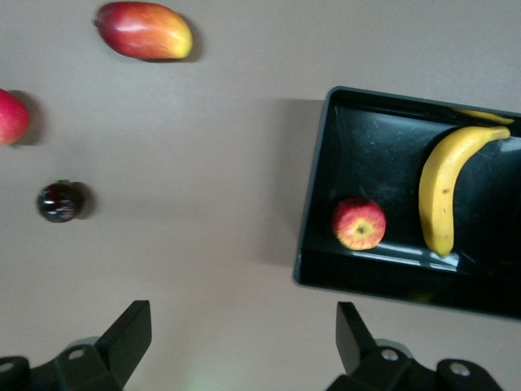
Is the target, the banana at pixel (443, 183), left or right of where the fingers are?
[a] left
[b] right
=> [b] right
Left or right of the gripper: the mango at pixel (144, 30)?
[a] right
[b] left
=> [b] left
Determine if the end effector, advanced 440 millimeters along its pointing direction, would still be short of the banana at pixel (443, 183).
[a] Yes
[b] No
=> [b] No
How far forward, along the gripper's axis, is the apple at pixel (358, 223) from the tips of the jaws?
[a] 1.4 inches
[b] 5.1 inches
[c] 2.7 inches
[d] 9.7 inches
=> [d] 9.7 inches
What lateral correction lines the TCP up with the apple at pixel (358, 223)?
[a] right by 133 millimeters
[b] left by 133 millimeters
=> [a] right by 133 millimeters
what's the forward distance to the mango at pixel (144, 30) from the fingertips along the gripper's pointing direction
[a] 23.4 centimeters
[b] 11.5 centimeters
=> [a] 23.4 centimeters
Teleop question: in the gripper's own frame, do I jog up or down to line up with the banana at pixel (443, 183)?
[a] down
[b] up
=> [b] up
